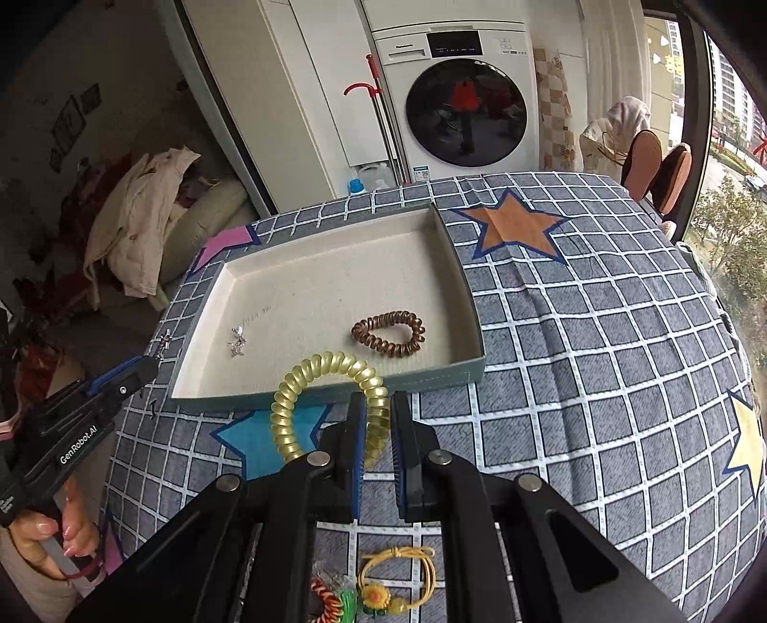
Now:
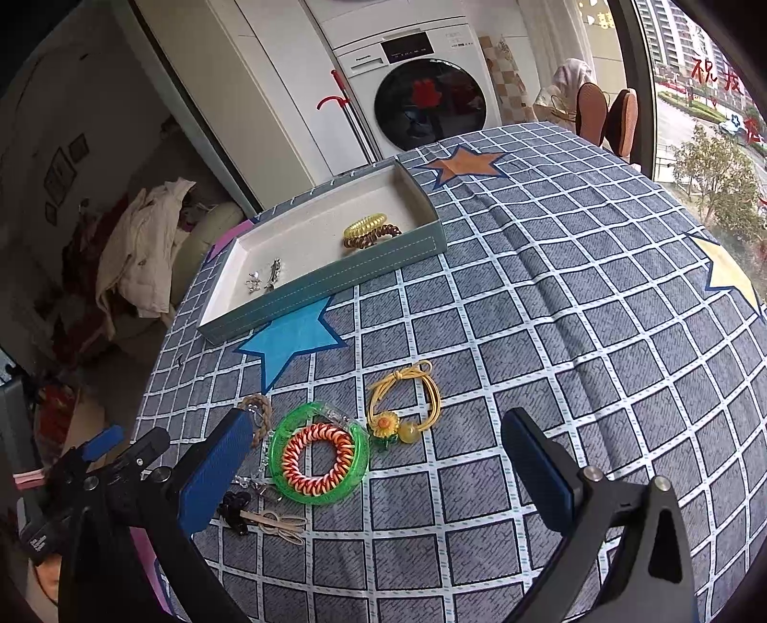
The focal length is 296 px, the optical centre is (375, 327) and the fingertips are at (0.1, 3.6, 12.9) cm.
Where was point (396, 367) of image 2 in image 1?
[395, 537]
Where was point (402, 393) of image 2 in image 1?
[397, 565]
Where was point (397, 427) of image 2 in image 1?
[387, 603]
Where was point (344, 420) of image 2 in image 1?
[335, 583]
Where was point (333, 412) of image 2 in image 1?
[323, 571]
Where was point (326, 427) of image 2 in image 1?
[315, 584]
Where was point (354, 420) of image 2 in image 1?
[343, 577]
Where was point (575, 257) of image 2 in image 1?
[620, 425]
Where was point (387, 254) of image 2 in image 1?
[407, 383]
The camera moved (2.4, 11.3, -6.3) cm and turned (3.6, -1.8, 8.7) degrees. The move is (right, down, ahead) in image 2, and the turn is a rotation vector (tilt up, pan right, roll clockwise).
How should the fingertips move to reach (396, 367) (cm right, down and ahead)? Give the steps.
Same point in image 1: (395, 537)
Lens distortion: too large to triangulate
Depth ≈ 21.1 cm
Right of the camera = (x − centre x) × depth / focal length = (396 − 375) × 21.1 / 296 = 1.5 cm
Down from the camera = (y − centre y) × depth / focal length = (367 − 327) × 21.1 / 296 = 2.9 cm
Offset = (right, down, depth) − fingertips = (1.5, 2.9, 21.1) − (0.1, 3.6, 12.9) = (1.4, -0.7, 8.2) cm
Is that point where the fingertips would close? no
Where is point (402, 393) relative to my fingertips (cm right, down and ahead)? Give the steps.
Same point in image 1: (397, 565)
Lens distortion: too large to triangulate
Depth ≈ 19.7 cm
Right of the camera = (x − centre x) × depth / focal length = (402 − 375) × 19.7 / 296 = 1.8 cm
Down from the camera = (y − centre y) × depth / focal length = (393 − 327) × 19.7 / 296 = 4.4 cm
Offset = (right, down, depth) − fingertips = (1.8, 4.4, 19.7) − (0.1, 3.6, 12.9) = (1.7, 0.8, 6.8) cm
Is that point where the fingertips would close? no
